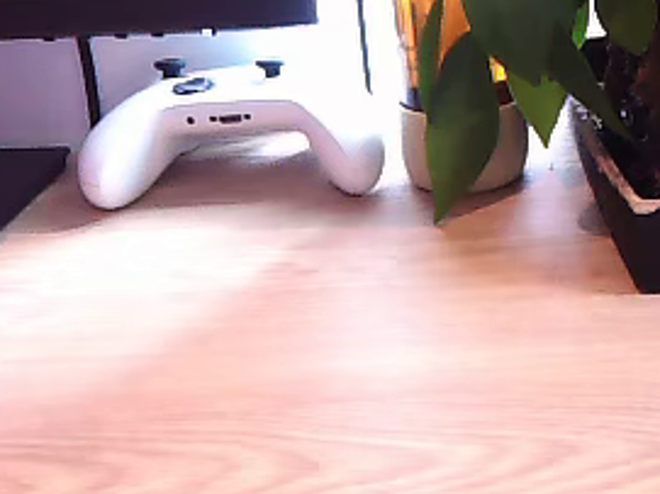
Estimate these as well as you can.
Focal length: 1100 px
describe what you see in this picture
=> a white game controller sits on a light wooden surface next to some potted plants with green leaves, with bright light behind them.
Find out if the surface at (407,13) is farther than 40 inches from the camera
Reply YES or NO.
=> NO.
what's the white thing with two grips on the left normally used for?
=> it's used for playing video games.
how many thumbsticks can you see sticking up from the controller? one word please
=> two
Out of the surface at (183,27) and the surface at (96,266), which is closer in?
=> The surface at (183,27).
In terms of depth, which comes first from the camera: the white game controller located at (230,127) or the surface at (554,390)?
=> The surface at (554,390).
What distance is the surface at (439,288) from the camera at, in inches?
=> 18.3 inches.
